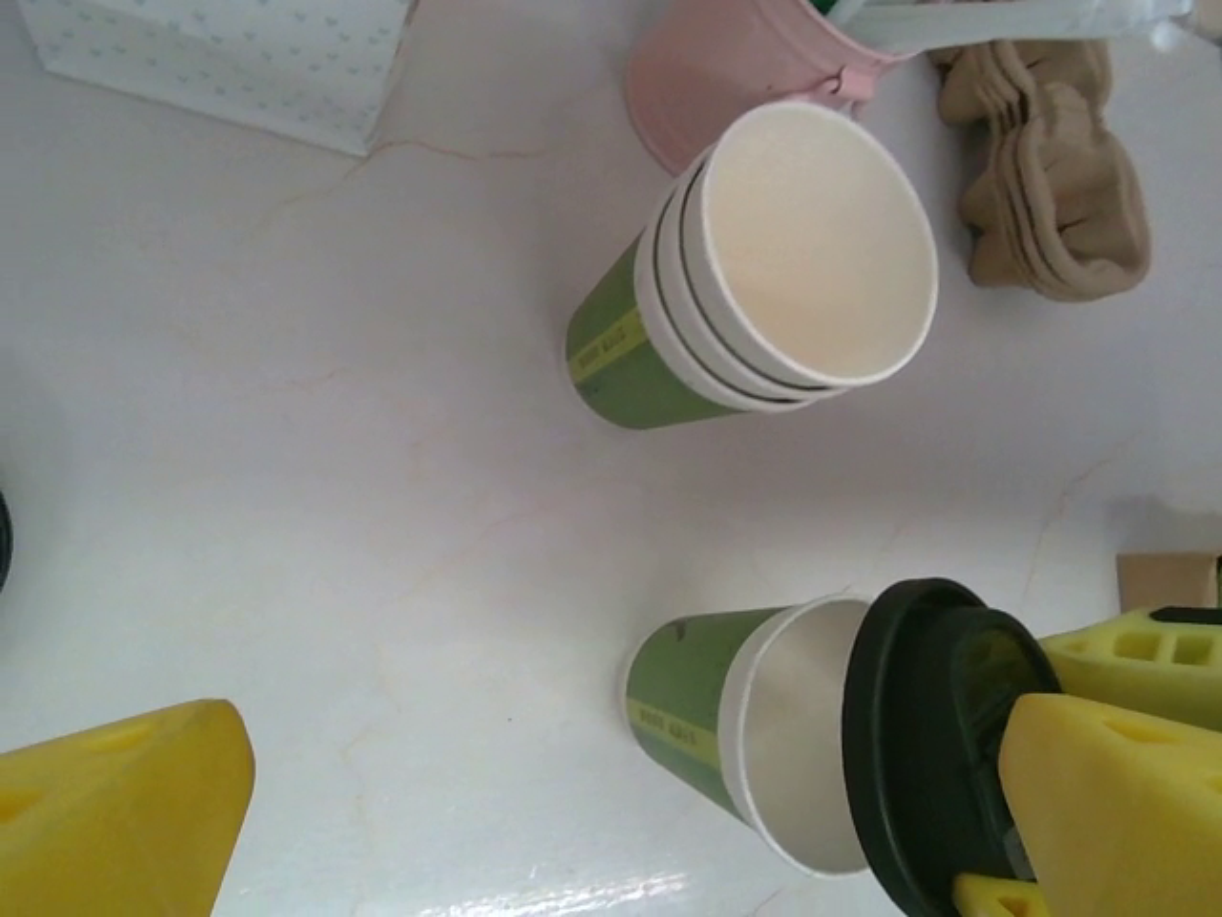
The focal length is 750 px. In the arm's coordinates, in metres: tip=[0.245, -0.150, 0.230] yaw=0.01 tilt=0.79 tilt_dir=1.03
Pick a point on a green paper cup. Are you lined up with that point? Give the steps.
Green paper cup: pixel (716, 717)
Where the gripper would land, going straight down: (360, 653)
Error right in the image ≈ 0.096 m
Error up in the image ≈ -0.019 m
Image right, in the arm's axes = (cos(yaw), sin(yaw)) = (cos(0.01), sin(0.01)) = (1.000, 0.010)
Image up, in the arm's axes = (-sin(yaw), cos(yaw)) = (-0.010, 1.000)
Move = error right * image right + error up * image up = 0.096 * (1.000, 0.010) + (-0.019) * (-0.010, 1.000) = (0.096, -0.018) m
Target = tip + move = (0.245, -0.150) + (0.096, -0.018) = (0.341, -0.168) m
Length of the move = sqrt(0.096^2 + (-0.018)^2) = 0.098 m
Lined up (within 0.02 m)? 0.098 >= 0.02, so no
